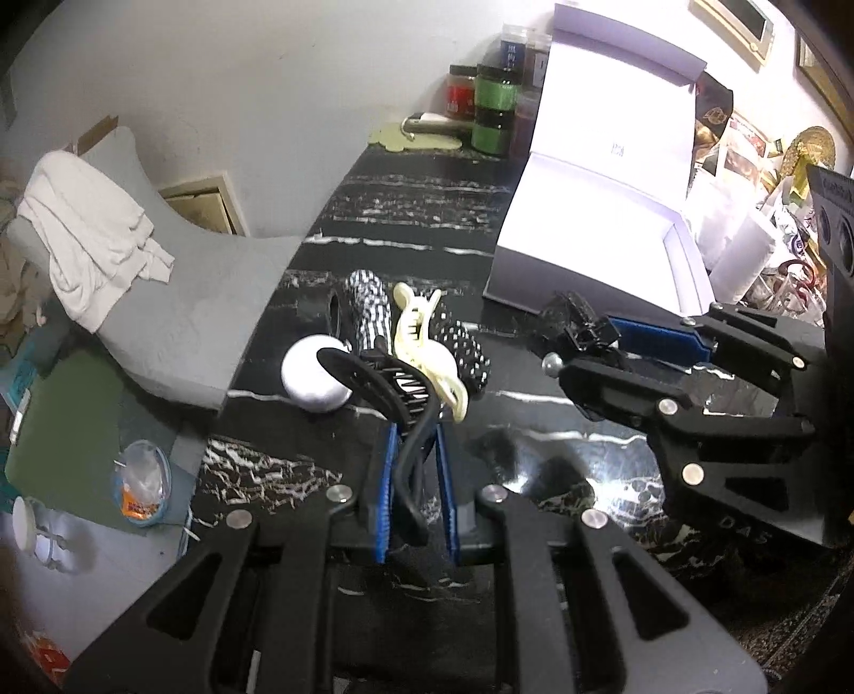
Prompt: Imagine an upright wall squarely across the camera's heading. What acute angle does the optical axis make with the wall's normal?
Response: ~56 degrees

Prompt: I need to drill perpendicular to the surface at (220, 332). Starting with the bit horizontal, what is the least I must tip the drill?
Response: ~86 degrees

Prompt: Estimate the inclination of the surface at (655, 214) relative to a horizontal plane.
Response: ~89 degrees

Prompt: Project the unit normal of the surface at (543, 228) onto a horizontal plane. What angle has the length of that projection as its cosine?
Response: ~90 degrees

